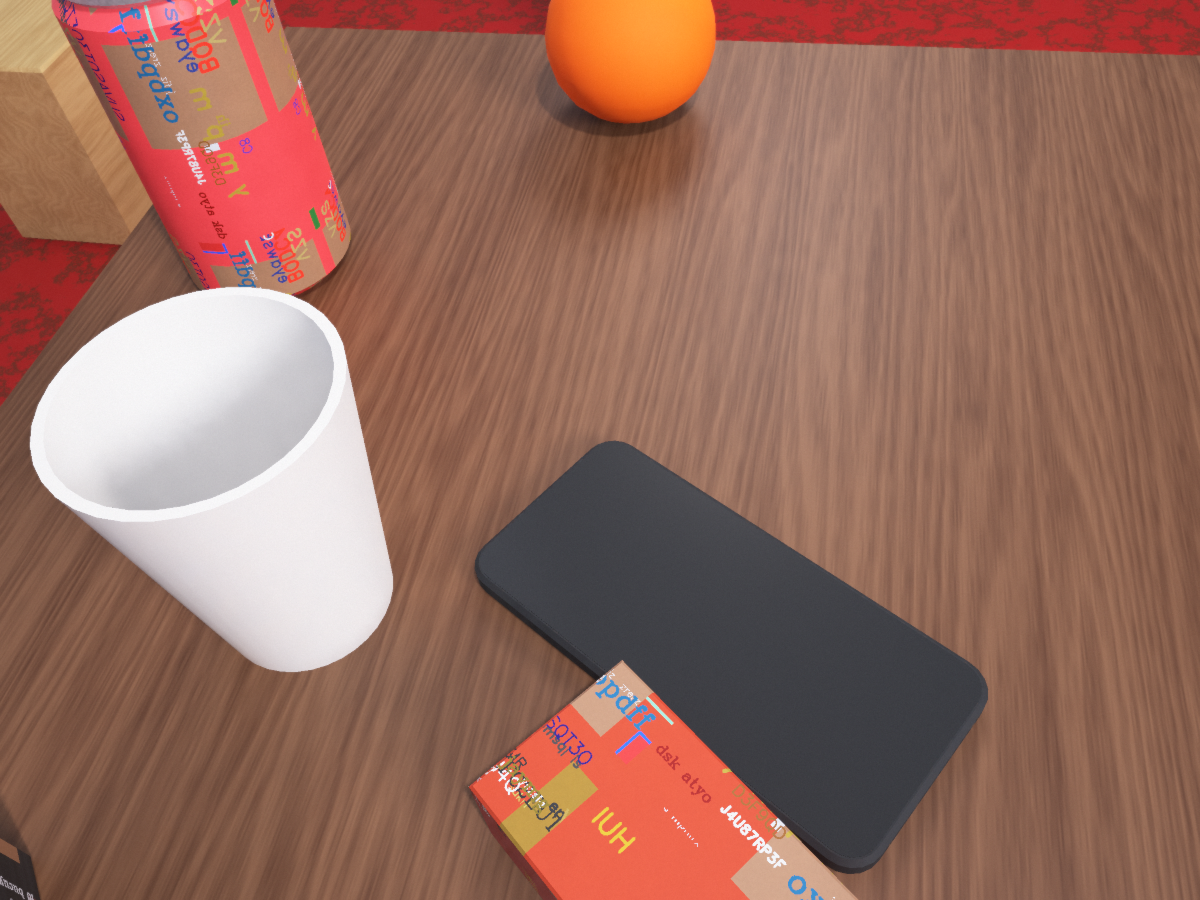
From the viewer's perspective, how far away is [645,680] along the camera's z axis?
0.907 feet

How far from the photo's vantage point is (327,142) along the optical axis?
471 millimetres

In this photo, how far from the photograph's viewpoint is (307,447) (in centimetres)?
22.5

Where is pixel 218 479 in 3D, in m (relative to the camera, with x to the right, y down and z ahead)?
(-0.114, 0.009, 0.296)

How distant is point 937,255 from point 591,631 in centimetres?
21.2

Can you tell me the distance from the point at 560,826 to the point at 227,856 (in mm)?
99

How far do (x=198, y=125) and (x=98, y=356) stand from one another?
0.382ft

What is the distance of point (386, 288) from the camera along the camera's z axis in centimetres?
40.1

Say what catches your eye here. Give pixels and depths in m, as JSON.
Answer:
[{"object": "phone", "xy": [740, 646], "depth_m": 0.281}]

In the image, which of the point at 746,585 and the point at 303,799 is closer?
the point at 303,799

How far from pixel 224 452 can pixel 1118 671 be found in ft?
0.86

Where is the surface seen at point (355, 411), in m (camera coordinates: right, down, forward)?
(-0.062, -0.010, 0.252)

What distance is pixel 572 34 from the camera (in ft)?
1.37

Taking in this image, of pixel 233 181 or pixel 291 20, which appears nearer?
pixel 233 181

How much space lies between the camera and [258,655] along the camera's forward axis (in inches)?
11.26

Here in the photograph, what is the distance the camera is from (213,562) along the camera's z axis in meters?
0.23

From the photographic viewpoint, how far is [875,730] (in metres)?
0.26

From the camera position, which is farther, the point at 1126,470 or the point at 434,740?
the point at 1126,470
